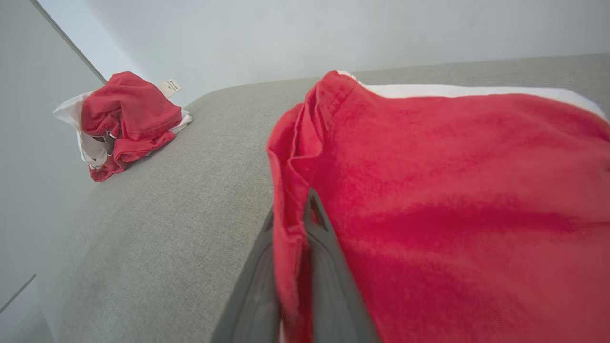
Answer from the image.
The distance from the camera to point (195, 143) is 328 mm.
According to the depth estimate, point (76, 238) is 314 mm from the camera.
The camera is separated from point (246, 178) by 225 mm.
